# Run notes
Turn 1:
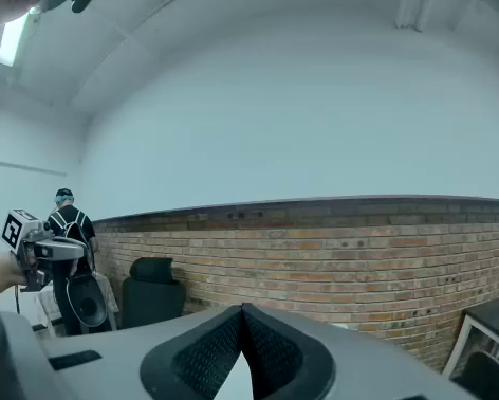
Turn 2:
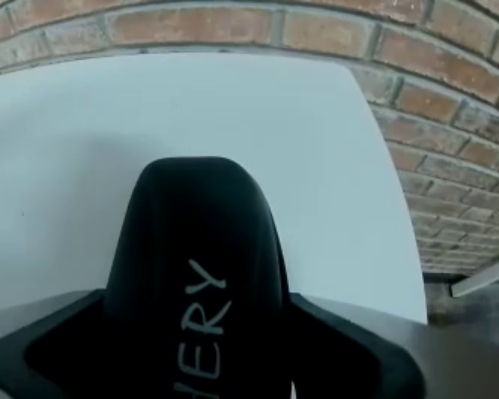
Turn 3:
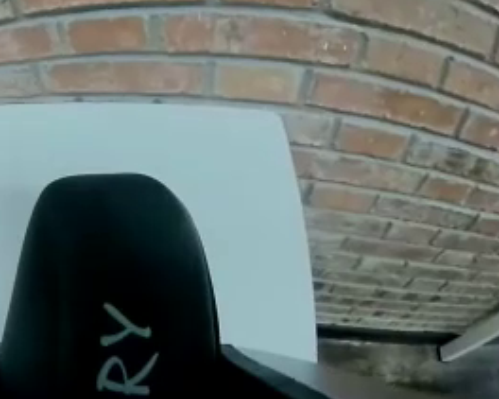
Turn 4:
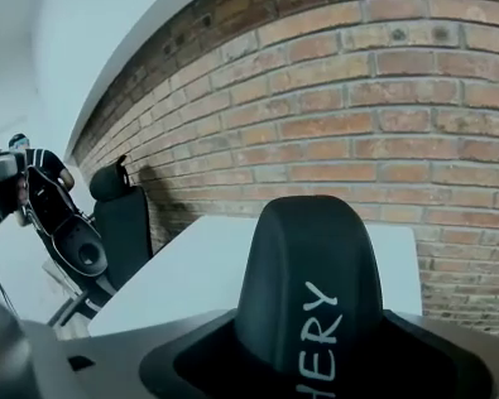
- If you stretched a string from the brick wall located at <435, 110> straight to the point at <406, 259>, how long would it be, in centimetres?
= 33.2
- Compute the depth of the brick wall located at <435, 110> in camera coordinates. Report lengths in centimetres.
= 25.2
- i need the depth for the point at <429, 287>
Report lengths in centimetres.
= 40.5
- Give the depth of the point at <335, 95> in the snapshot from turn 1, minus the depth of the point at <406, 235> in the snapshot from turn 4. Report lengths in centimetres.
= 37.4
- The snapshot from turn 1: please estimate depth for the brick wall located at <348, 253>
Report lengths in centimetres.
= 72.9
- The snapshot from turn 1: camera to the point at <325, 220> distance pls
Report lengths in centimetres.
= 79.7
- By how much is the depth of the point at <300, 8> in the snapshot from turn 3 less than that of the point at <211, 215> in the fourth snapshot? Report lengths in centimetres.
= 54.0
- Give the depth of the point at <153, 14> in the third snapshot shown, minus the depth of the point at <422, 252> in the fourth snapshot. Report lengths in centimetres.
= -9.1
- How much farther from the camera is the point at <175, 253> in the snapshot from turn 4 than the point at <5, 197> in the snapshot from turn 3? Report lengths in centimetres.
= 45.5
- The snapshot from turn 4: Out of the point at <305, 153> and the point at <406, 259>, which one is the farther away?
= point at <305, 153>
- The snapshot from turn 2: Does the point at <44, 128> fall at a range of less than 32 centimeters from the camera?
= yes
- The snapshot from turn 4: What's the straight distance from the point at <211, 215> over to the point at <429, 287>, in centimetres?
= 89.2
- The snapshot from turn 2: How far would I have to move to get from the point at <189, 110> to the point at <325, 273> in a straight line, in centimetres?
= 17.3
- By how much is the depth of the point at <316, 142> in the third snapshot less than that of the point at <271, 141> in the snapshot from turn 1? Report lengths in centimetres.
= 36.1
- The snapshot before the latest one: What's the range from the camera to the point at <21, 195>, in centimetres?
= 22.6
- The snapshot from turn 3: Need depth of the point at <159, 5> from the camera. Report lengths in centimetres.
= 28.4
